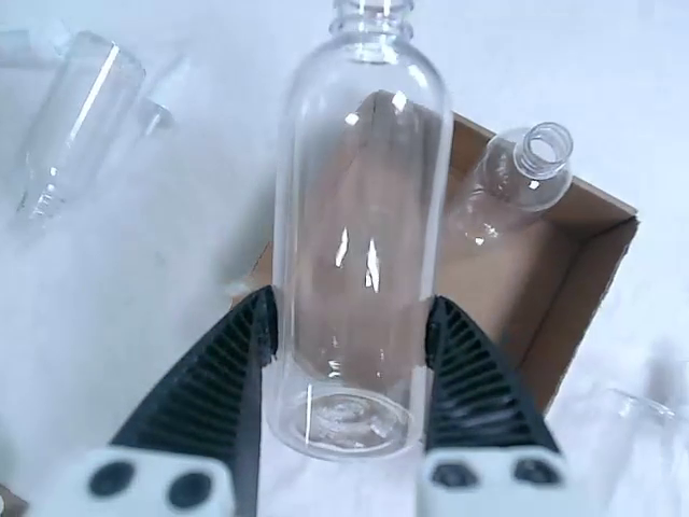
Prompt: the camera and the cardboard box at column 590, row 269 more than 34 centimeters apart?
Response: nope

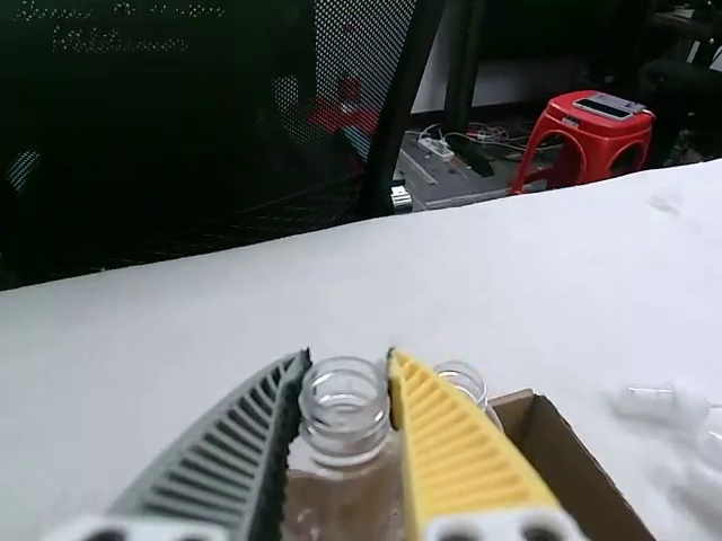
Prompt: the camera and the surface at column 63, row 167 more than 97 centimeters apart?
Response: nope

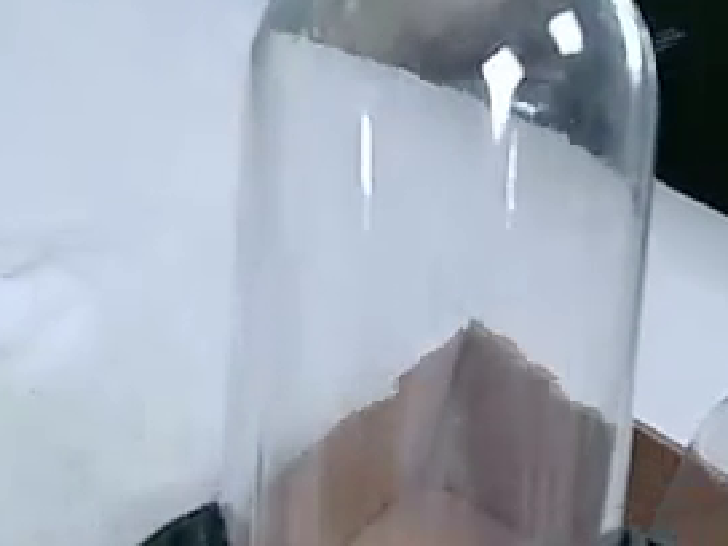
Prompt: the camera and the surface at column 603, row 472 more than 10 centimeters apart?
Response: yep

